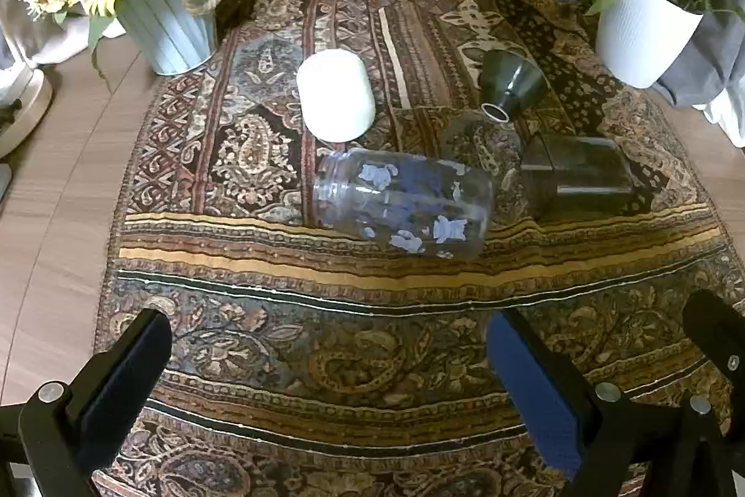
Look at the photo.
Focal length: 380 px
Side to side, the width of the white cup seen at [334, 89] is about 6.3 cm.
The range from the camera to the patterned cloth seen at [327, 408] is 23.4 cm.
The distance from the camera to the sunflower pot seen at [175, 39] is 39.9 cm.
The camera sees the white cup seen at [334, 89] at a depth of 32.2 cm.
